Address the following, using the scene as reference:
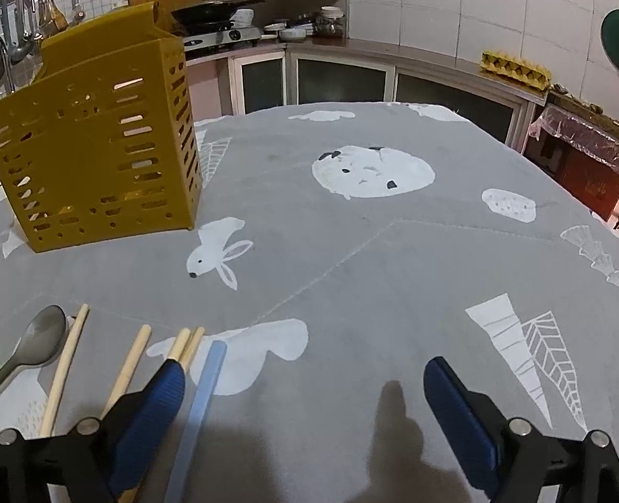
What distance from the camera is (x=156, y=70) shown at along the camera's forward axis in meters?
0.146

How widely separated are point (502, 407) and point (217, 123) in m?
0.376

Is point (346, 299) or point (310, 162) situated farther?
point (310, 162)

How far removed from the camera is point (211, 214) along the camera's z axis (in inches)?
8.79

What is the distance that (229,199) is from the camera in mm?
237

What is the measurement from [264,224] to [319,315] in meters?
0.081

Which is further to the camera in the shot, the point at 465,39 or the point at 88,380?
the point at 465,39

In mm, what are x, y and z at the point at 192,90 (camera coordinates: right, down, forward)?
(-454, -639, 1098)

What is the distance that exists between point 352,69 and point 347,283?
48.97 inches

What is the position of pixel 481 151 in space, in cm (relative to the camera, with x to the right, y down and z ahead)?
(20.2, -12.0, 33.0)

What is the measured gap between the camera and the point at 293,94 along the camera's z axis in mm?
1395

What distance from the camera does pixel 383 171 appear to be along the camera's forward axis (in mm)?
272

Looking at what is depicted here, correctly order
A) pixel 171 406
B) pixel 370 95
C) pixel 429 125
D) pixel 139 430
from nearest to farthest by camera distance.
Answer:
pixel 139 430 < pixel 171 406 < pixel 429 125 < pixel 370 95

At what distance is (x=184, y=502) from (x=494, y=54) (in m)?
1.492

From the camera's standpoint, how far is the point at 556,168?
1.113 meters

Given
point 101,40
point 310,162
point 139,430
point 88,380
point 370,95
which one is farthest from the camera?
point 370,95

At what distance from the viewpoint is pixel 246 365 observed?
0.453ft

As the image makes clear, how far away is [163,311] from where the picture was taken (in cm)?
16.0

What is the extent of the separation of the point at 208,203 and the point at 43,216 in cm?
13.4

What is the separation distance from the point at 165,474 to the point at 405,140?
35.6 centimetres

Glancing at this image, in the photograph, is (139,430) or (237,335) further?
(237,335)

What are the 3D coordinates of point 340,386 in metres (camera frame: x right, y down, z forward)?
(0.014, 0.058, 0.131)

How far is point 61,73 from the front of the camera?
0.126 m
